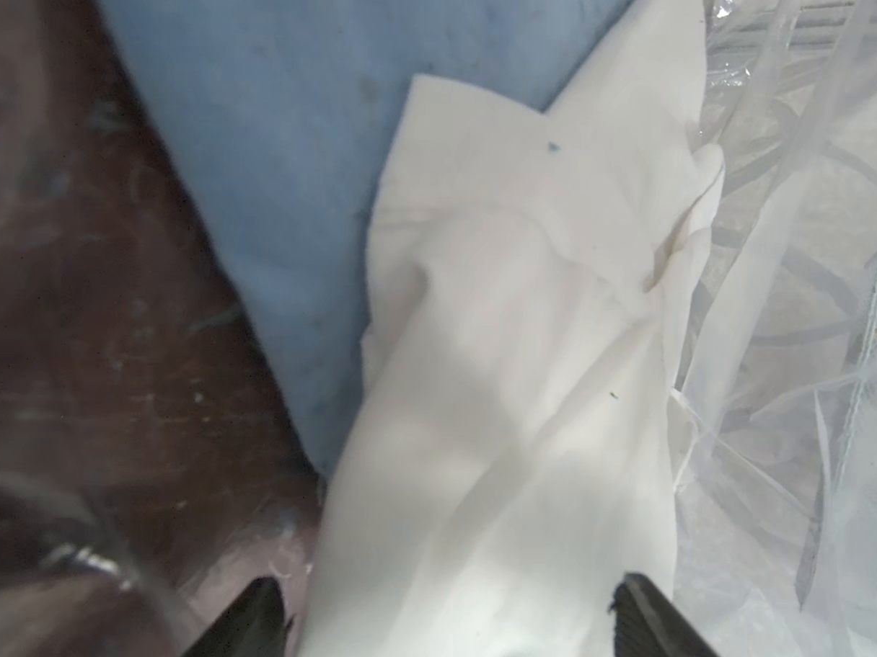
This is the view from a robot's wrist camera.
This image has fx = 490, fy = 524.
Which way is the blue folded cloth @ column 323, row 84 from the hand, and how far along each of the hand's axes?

left by 2.1 cm / up by 8.5 cm / forward by 2.6 cm

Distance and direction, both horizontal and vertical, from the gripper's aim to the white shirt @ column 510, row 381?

right by 1.3 cm / up by 3.2 cm

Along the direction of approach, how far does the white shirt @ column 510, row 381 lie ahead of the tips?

around 2.4 cm

